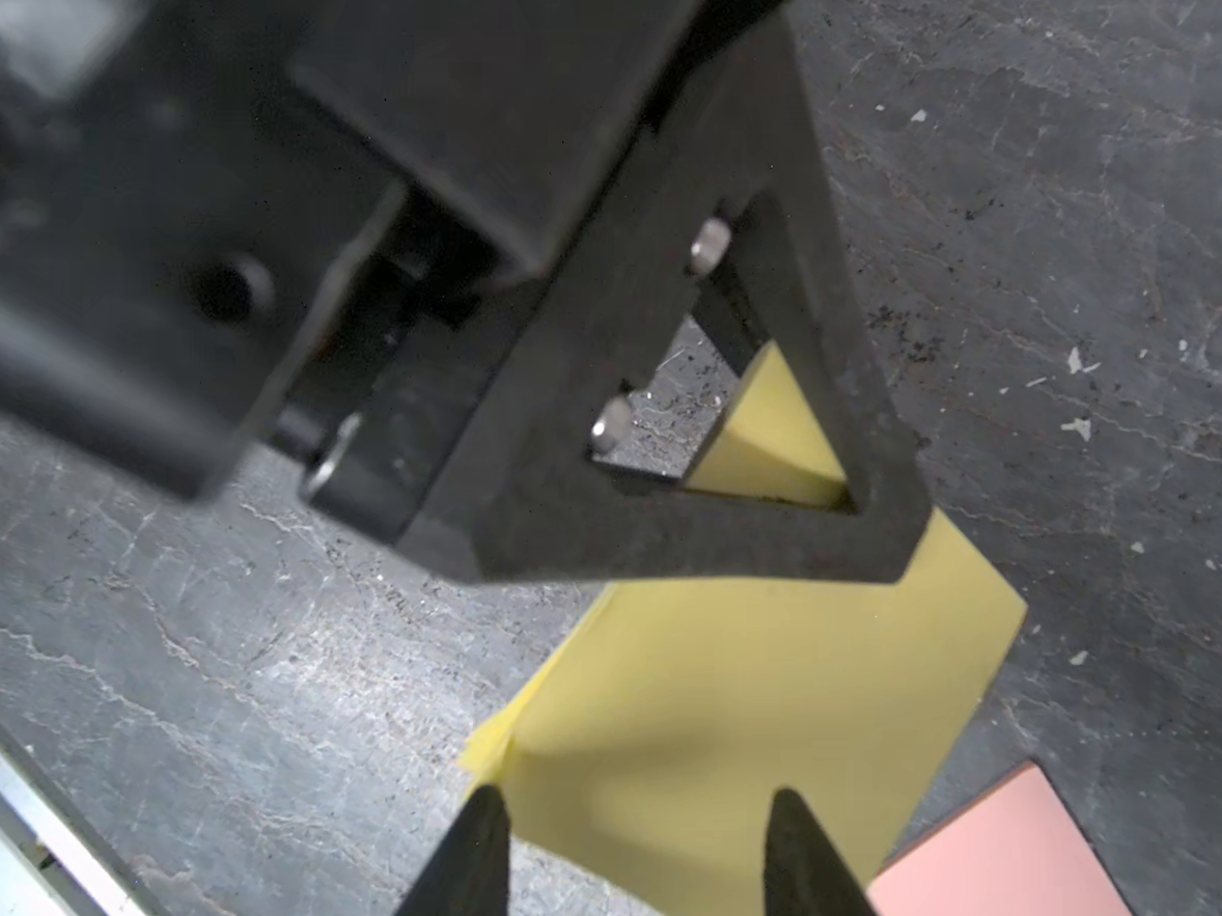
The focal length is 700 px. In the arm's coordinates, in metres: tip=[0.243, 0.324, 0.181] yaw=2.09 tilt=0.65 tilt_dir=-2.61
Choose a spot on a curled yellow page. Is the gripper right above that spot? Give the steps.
Curled yellow page: pixel (712, 694)
Spot straight below the gripper: (648, 804)
Offset right in the image ~ 0.009 m
Offset up in the image ~ 0.014 m
Image right, in the arm's axes = (cos(yaw), sin(yaw)) = (cos(2.09), sin(2.09)) = (-0.496, 0.868)
Image up, in the arm's axes = (-sin(yaw), cos(yaw)) = (-0.868, -0.496)
Move = offset right * image right + offset up * image up = 0.009 * (-0.496, 0.868) + 0.014 * (-0.868, -0.496) = (-0.017, 0.001) m
Target = tip + move = (0.243, 0.324) + (-0.017, 0.001) = (0.226, 0.325) m
Distance to move = sqrt((-0.017)**2 + 0.001**2) = 0.017 m
Lined up (within 0.02 m)? 0.017 < 0.02, so yes
